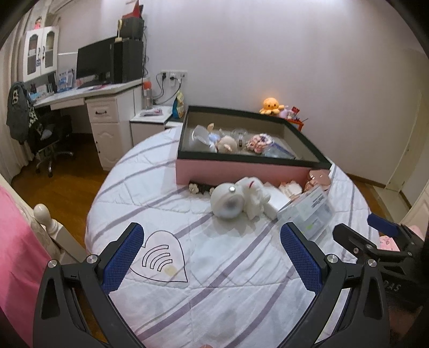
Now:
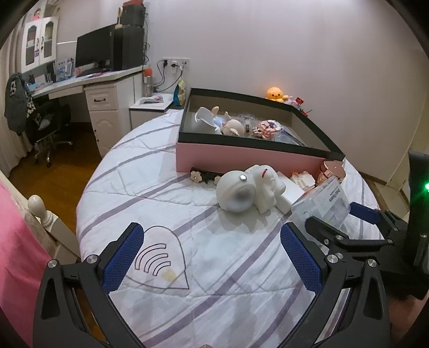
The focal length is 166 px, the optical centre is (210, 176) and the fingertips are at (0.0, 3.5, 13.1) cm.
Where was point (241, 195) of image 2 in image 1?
[230, 203]
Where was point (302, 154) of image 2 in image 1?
[289, 166]
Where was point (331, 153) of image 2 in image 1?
[318, 163]
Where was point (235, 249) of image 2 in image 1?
[227, 250]
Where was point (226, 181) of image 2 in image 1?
[218, 192]
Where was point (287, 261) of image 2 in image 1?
[273, 260]
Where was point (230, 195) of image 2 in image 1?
[222, 204]
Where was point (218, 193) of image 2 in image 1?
[212, 203]
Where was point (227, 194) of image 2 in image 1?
[219, 203]
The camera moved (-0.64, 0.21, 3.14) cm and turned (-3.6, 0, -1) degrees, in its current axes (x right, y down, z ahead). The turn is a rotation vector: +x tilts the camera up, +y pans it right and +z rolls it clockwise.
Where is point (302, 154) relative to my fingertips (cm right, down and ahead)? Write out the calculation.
In image 1: (289, 166)
Lens distortion: too large to triangulate
Depth by eye ≈ 21.1 cm
Right of the camera ≈ 13.3 cm
Down from the camera ≈ -3.1 cm
From the fingertips = (right, down, depth) - fingertips = (13.3, -3.1, 21.1) - (0.0, 3.5, 13.1) = (13.3, -6.6, 8.0) cm
Would closing now pinch that exact spot? no
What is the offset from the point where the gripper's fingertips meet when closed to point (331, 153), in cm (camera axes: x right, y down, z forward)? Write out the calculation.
In image 1: (318, 163)
Lens distortion: too large to triangulate
Depth by eye ≈ 21.3 cm
Right of the camera ≈ 19.7 cm
Down from the camera ≈ -3.7 cm
From the fingertips = (right, down, depth) - fingertips = (19.7, -3.7, 21.3) - (0.0, 3.5, 13.1) = (19.7, -7.2, 8.2) cm
Would closing now pinch that exact spot? no
